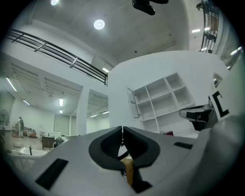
> Please report the distance between the lens and the door located at (133,102). I need it in meters.
About 1.04 m.
> Please report the distance between the lens and the surface at (113,76). I need it in meters.
About 2.48 m.
> Please report the distance between the lens and the surface at (100,65). I need it in meters.
About 3.73 m.
> Please report the distance between the lens and the surface at (127,56). I need it in meters.
About 3.96 m.
> Please report the distance between the lens and the surface at (101,104). I need it in meters.
About 3.61 m.
> Please report the distance between the lens and the surface at (153,60). I need it in meters.
About 1.45 m.
> distance camera the surface at (124,48)
I need it in meters.
I'd estimate 3.36 m.
> Can you tell how far the surface at (124,114) is from the camera, in meters?
It's 1.57 m away.
